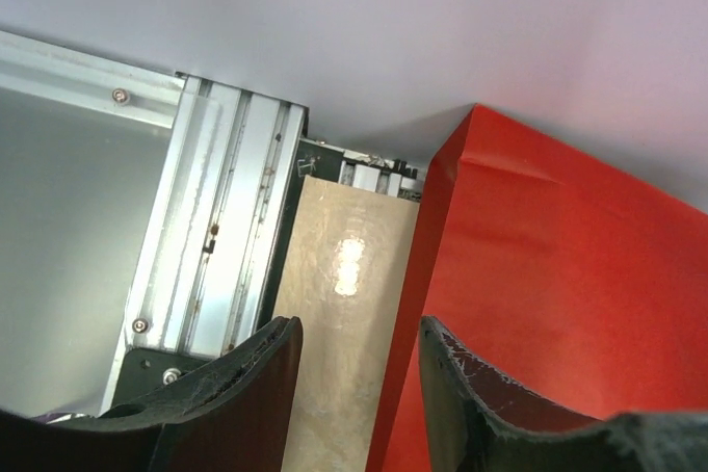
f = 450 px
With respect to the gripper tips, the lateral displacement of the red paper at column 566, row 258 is 0.126 m to the right.
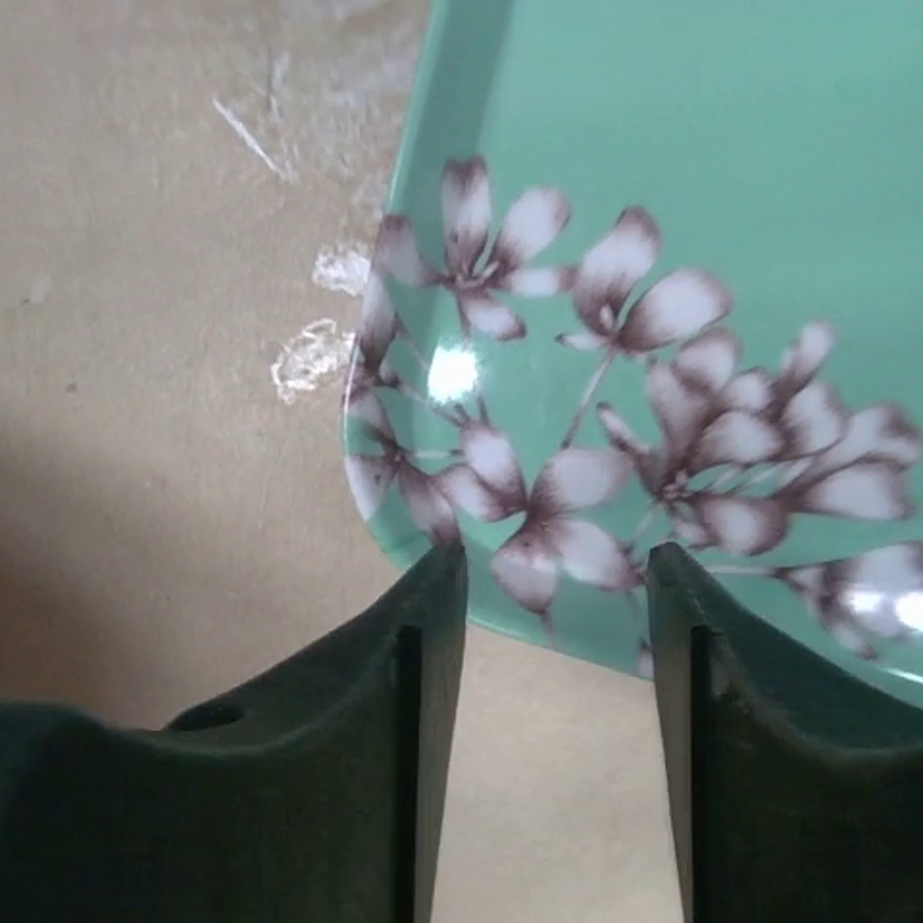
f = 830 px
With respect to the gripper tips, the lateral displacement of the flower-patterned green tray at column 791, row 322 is 0.049 m to the right.
